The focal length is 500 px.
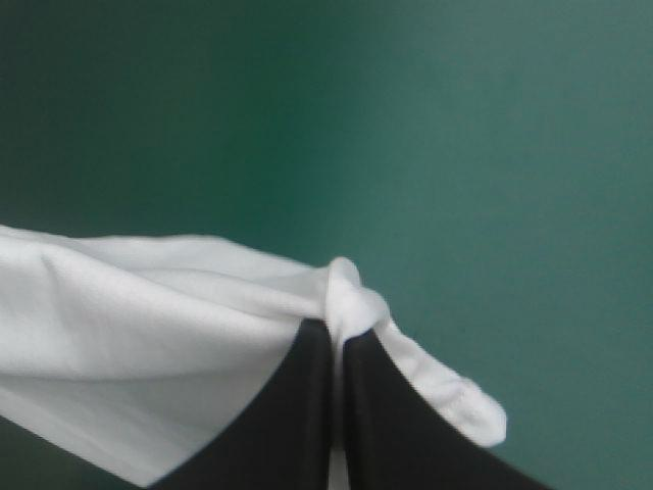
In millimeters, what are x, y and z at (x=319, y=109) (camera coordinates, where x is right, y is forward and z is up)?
(-5, 444, 98)

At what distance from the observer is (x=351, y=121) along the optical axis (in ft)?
1.435

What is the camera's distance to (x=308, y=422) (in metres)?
0.077

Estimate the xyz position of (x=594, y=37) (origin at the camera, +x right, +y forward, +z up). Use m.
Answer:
(0.223, 0.422, 0.153)

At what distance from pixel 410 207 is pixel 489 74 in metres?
0.134

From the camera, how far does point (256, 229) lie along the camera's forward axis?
42.6cm

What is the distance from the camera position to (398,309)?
39.1 centimetres

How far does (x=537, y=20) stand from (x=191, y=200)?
1.097 feet

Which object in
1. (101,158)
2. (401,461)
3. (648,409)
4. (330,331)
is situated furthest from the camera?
(101,158)

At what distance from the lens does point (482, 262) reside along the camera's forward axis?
391 mm

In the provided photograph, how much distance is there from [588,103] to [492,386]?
23.6cm

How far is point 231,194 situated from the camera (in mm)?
437

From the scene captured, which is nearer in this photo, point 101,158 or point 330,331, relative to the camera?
point 330,331

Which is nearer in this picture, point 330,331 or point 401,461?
point 401,461

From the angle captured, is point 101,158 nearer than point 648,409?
No

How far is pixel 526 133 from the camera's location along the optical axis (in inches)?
16.19

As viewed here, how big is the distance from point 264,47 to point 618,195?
12.72 inches

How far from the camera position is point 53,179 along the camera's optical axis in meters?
0.467

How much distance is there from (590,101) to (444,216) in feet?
0.493

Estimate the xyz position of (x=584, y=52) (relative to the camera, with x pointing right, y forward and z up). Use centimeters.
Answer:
(21.4, 42.0, 13.9)

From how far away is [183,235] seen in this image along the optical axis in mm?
431

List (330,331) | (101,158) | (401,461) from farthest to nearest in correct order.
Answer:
(101,158), (330,331), (401,461)

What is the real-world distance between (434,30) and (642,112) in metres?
0.181
